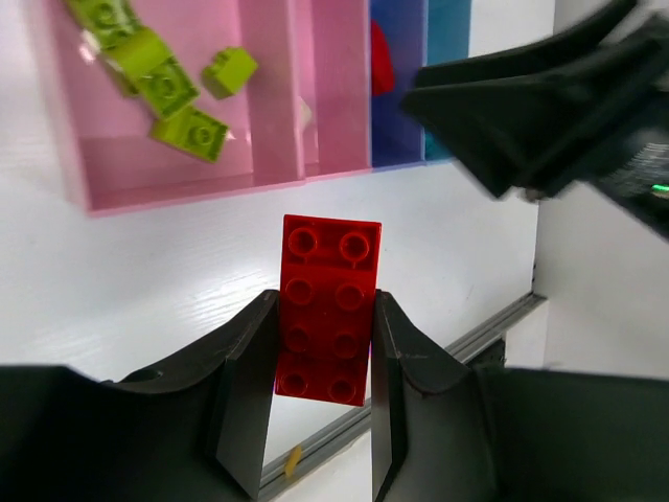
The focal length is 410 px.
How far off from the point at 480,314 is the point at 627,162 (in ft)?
1.722

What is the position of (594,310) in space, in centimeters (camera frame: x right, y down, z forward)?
(51.1, 10.9, 80.1)

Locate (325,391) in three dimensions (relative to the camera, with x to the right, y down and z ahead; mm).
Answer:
(-3, 46, 139)

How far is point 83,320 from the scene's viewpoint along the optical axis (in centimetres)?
29.9

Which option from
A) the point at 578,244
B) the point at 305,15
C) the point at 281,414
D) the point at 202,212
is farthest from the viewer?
the point at 578,244

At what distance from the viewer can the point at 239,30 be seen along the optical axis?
32.8 cm

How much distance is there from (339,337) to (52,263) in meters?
0.244

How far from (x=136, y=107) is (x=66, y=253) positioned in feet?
0.376

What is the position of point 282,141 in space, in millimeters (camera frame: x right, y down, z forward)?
(-40, -88, 320)

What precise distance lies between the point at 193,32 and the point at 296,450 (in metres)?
0.431

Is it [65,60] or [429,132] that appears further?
[65,60]

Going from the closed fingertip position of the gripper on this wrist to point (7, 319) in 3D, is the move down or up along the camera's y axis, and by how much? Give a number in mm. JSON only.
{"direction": "down", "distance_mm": 26}

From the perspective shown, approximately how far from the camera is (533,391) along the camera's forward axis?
33mm

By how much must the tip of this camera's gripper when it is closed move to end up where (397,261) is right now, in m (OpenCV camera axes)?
(0.087, -0.008, 0.376)

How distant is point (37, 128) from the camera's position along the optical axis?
0.850 feet

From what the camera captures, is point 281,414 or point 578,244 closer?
point 281,414

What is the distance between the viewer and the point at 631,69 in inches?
6.84

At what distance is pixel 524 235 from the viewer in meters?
0.751

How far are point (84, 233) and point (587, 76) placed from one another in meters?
0.316

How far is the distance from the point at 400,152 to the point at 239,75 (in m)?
0.184

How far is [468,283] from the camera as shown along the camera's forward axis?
0.654 m

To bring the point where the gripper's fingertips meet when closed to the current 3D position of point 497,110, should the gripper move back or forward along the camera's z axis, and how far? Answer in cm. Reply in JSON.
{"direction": "forward", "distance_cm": 6.3}

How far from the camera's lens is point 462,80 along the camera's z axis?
25.0cm

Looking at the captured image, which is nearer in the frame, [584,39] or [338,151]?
[584,39]

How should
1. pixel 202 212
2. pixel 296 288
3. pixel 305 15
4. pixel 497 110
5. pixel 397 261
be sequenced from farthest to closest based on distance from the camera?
pixel 397 261, pixel 305 15, pixel 202 212, pixel 497 110, pixel 296 288

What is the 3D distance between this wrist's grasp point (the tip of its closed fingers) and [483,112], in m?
0.141

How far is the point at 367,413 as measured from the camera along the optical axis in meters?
0.546
